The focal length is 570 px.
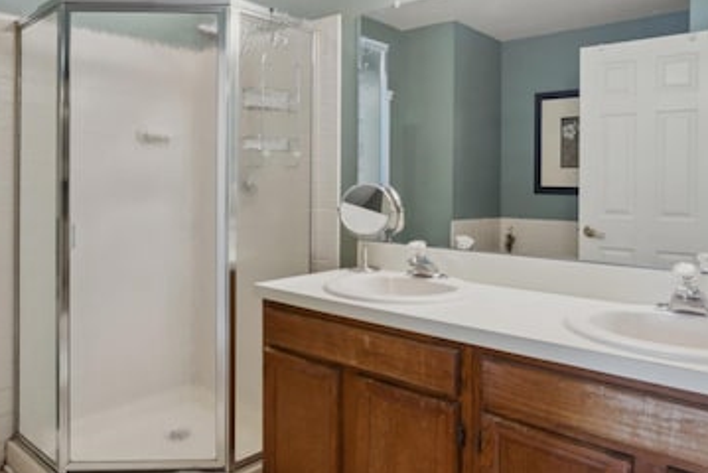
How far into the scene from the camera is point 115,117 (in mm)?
2497

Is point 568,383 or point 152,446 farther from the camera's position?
point 152,446

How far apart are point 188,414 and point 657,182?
2.06m

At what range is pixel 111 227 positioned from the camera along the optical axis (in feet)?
8.30

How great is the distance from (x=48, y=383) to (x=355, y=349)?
1407 mm

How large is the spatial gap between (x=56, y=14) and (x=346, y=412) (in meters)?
1.85

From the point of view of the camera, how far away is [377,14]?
2.23 m

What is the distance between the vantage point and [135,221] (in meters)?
2.61

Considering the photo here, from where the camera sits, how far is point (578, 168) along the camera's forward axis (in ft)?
5.89

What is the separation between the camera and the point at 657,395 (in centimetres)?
118

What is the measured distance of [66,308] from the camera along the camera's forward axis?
2212 mm

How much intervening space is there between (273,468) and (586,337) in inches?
44.8

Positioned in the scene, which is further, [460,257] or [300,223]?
[300,223]

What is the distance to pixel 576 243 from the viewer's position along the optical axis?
182cm

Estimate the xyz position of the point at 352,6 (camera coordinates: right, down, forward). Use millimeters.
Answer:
(-11, -974, 2321)

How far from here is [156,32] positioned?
2.32 metres

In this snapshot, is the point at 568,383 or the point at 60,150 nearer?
the point at 568,383

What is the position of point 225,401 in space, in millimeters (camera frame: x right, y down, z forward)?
(-511, 643, 2261)

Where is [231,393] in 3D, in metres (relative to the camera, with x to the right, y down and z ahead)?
(-0.49, 0.61, 2.27)

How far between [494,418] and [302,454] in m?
0.70

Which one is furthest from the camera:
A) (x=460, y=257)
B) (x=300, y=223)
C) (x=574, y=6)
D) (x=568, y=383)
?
(x=300, y=223)

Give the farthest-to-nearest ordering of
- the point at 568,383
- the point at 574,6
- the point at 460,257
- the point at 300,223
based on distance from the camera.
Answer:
the point at 300,223 → the point at 460,257 → the point at 574,6 → the point at 568,383

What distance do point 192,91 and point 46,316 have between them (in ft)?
3.67
